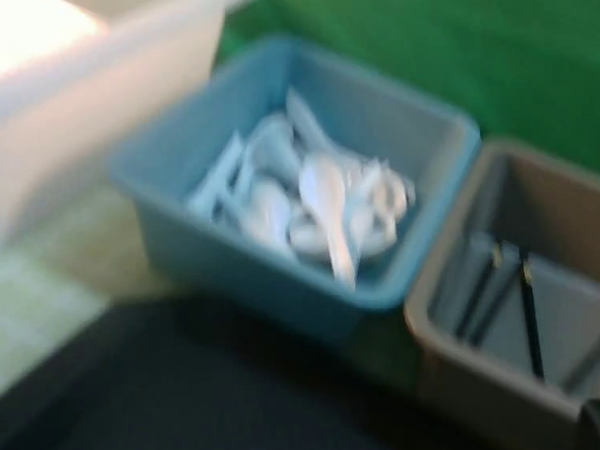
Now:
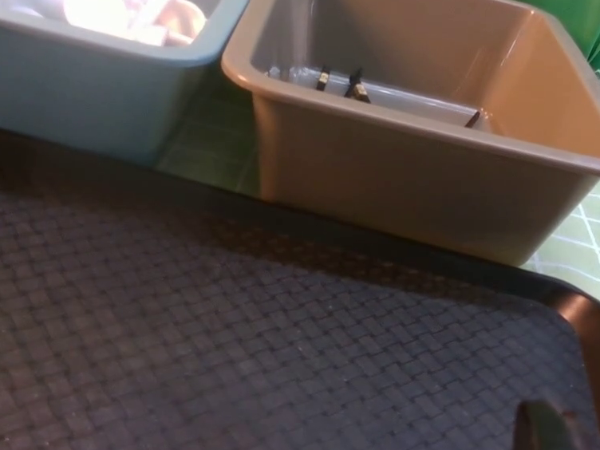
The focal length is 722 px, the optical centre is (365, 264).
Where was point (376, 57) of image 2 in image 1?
[547, 237]
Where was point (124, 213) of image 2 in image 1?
[313, 395]
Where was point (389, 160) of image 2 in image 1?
[522, 413]
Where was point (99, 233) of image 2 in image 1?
[292, 413]
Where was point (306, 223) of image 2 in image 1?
[447, 434]
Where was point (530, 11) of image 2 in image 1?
out of view
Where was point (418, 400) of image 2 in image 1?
out of view
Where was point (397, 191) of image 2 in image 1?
[525, 431]
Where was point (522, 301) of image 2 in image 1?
out of view
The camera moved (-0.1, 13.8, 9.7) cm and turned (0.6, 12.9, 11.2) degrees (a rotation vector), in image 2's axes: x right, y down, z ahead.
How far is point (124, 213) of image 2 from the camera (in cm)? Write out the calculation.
Match in image 1: (313, 395)
Lens distortion: small
Corrected for the turn = (313, 395) rotated by (-0.6, -12.9, -11.2) degrees = (174, 432)
Parallax in y = 432 − 213 = 219 px
Pixels from centre = 432 − 264 = 168 px
Depth = (focal length × move down − pixels from centre × move ahead) ÷ parallax = (722 × 13.8 − 168 × 9.7) ÷ 219 = (9963.6 − 1629.6) ÷ 219 = 8334 ÷ 219 = 38.1 cm
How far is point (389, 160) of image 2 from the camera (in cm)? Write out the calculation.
Match in image 1: (522, 413)
Lens distortion: small
Corrected for the turn = (522, 413) rotated by (-0.6, -12.9, -11.2) degrees = (384, 400)
Parallax in y = 400 − 160 = 240 px
Pixels from centre = 400 − 264 = 136 px
Depth = (focal length × move down − pixels from centre × move ahead) ÷ parallax = (722 × 13.8 − 136 × 9.7) ÷ 240 = (9963.6 − 1319.2) ÷ 240 = 8644.4 ÷ 240 = 36.0 cm
